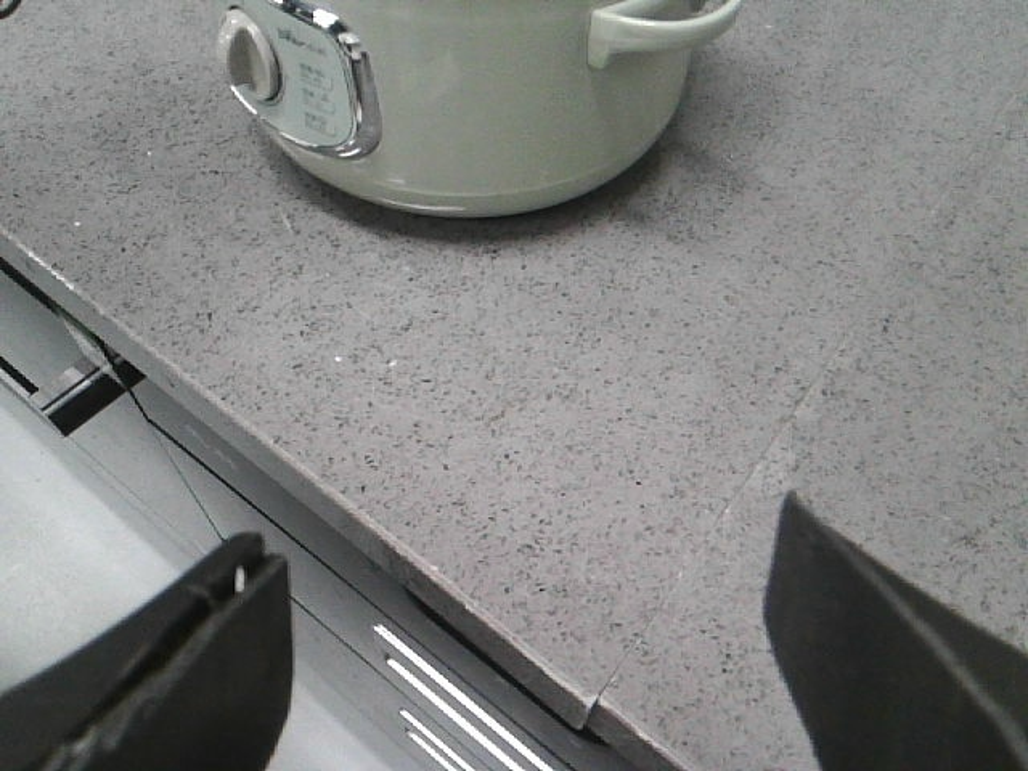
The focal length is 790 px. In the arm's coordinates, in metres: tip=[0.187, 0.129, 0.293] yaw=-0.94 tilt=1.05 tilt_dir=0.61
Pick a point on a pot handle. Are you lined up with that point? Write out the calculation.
Pot handle: at (619, 28)
Spot straight below the gripper: below the image
Error right in the image ~ 0.043 m
Error up in the image ~ 0.251 m
Image right, in the arm's axes = (cos(yaw), sin(yaw)) = (cos(-0.94), sin(-0.94)) = (0.590, -0.808)
Image up, in the arm's axes = (-sin(yaw), cos(yaw)) = (0.808, 0.590)
Move = error right * image right + error up * image up = 0.043 * (0.590, -0.808) + 0.251 * (0.808, 0.590) = (0.228, 0.113) m
New position = tip + move = (0.187, 0.129) + (0.228, 0.113) = (0.415, 0.242) m
Length of the move = sqrt(0.228**2 + 0.113**2) = 0.254 m
Lined up (within 0.02 m)? 0.254 >= 0.02, so no
